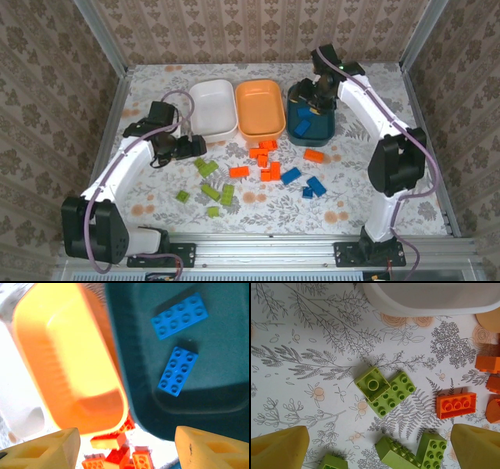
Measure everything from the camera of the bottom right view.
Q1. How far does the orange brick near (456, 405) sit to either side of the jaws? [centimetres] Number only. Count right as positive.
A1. +11.9

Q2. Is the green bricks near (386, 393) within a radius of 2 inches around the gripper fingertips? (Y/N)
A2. N

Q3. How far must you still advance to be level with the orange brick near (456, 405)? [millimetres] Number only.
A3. 119

